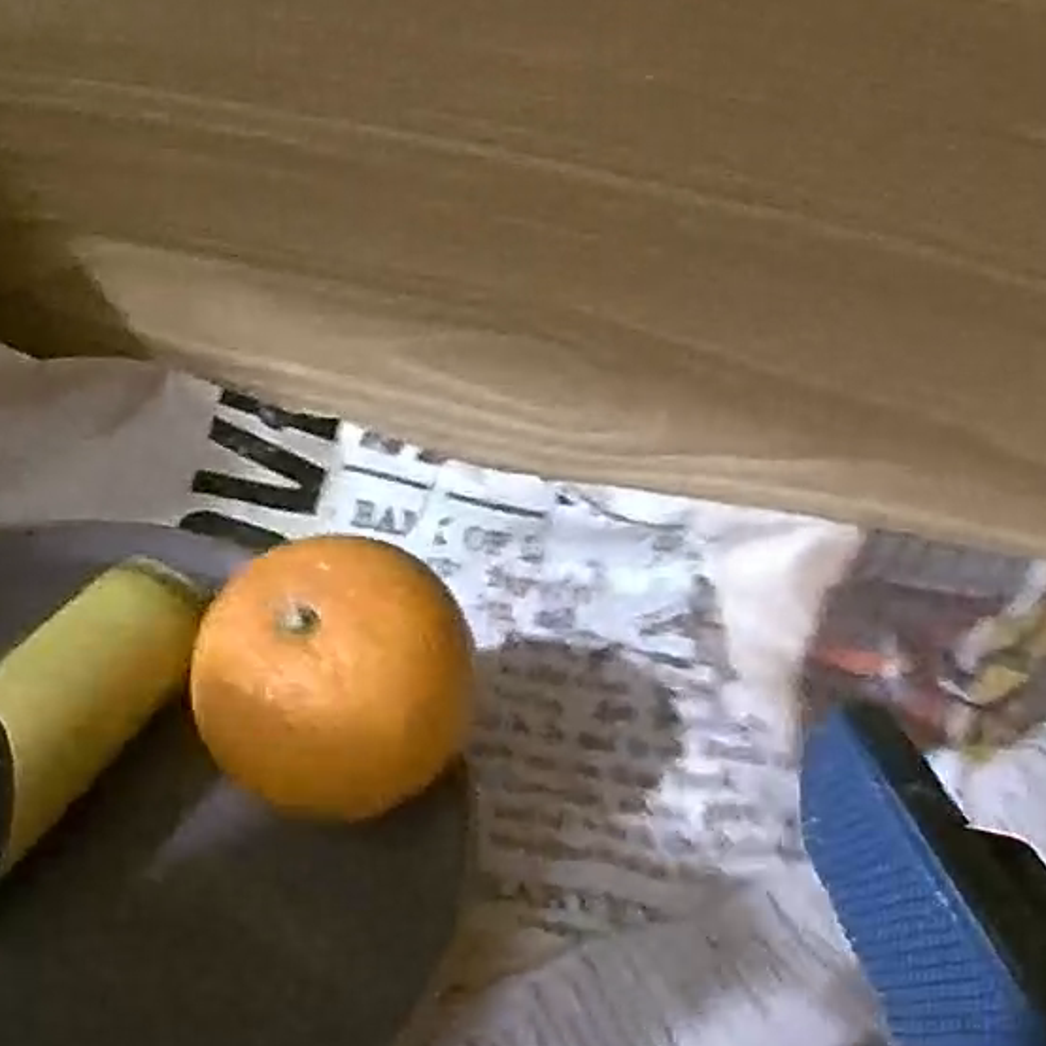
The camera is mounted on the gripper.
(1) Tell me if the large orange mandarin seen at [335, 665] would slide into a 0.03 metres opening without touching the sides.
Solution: No.
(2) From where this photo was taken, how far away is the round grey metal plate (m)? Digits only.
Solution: 0.234
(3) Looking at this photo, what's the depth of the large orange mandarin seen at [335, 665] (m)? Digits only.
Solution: 0.246
